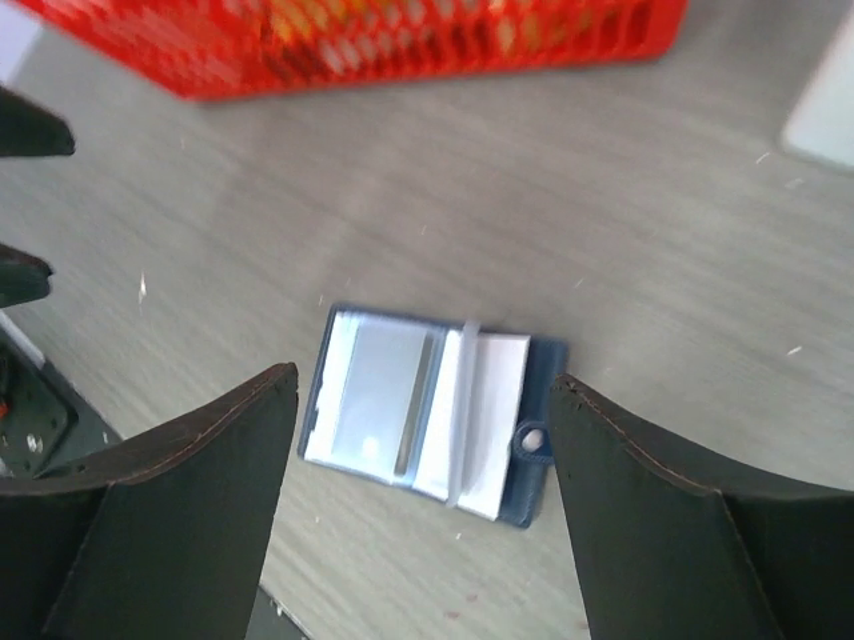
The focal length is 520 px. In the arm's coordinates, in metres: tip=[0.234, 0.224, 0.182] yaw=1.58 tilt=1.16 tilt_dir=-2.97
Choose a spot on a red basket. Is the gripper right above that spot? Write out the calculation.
Red basket: at (208, 50)
Going straight down, the gripper lands at: (510, 415)
Gap right in the picture: about -0.186 m
Gap up in the picture: about 0.239 m
Picture right, in the arm's axes = (cos(yaw), sin(yaw)) = (cos(1.58), sin(1.58)) = (-0.009, 1.000)
Picture up, in the arm's axes = (-sin(yaw), cos(yaw)) = (-1.000, -0.009)
Move = gap right * picture right + gap up * picture up = -0.186 * (-0.009, 1.000) + 0.239 * (-1.000, -0.009) = (-0.237, -0.188) m
Target = tip + move = (0.234, 0.224) + (-0.237, -0.188) = (-0.003, 0.036) m
Distance to move = sqrt((-0.237)^2 + (-0.188)^2) = 0.303 m
Lined up (within 0.02 m)? 0.303 >= 0.02, so no
